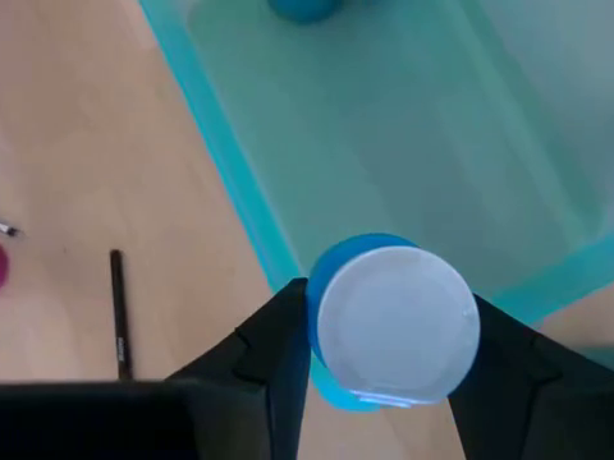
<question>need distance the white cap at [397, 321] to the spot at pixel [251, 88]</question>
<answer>21.6 centimeters</answer>
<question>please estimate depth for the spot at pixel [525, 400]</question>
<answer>6.1 centimeters</answer>
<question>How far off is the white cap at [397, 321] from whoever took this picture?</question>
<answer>6.2 centimeters</answer>
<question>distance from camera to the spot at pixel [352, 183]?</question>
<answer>23.5 centimeters</answer>
